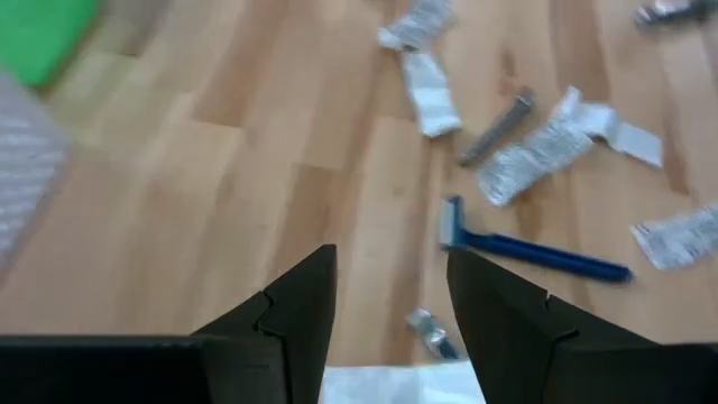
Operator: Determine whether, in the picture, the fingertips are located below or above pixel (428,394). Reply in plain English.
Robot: In the picture, the fingertips are above pixel (428,394).
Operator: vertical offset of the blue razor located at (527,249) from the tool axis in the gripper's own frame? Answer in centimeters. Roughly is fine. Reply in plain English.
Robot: In gripper coordinates, the vertical correction needed to align with the blue razor located at (527,249) is 4 cm down.
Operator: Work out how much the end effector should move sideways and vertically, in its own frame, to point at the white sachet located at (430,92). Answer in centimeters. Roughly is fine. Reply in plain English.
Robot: The sideways and vertical offset from the gripper's axis to the white sachet located at (430,92) is 4 cm right and 4 cm up.
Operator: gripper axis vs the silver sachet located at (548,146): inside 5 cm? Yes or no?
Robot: No
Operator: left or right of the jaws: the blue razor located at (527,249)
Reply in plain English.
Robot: Relative to my fingers, the blue razor located at (527,249) is on my right.
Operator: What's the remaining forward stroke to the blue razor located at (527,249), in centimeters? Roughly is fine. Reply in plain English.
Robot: The fingertips would draw even with the blue razor located at (527,249) after a forward move of 10 cm.
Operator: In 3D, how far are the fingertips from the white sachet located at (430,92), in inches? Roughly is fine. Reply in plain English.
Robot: Straight-line range from the fingertips to the white sachet located at (430,92): 8 in.
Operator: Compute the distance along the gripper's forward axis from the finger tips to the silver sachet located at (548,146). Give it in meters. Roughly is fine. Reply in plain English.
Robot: The approach depth from the fingertips to the silver sachet located at (548,146) is about 0.15 m.
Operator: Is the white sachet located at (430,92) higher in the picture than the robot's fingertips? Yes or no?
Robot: Yes.
